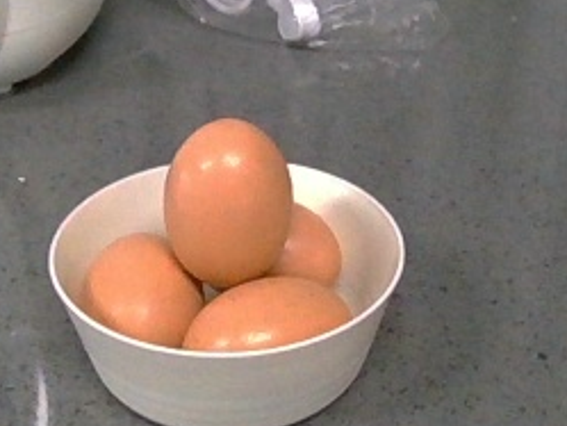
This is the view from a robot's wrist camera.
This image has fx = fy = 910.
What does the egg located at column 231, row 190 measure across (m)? 0.041 m
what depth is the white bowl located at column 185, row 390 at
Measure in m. 0.268 m
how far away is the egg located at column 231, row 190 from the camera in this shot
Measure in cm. 28.3 cm
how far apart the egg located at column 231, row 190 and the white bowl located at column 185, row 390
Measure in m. 0.063 m
